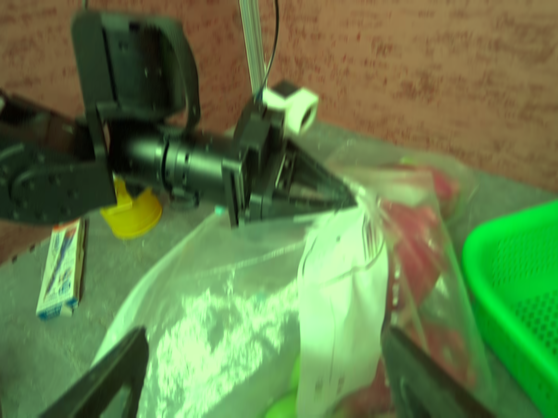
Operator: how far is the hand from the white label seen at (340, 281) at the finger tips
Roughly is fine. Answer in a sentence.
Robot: I estimate 73 mm.
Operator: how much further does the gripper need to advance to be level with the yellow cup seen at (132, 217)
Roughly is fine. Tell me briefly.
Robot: Roughly 313 mm ahead of the tips.
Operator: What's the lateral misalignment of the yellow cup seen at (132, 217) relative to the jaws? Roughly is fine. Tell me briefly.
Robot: From here, 226 mm to the left.
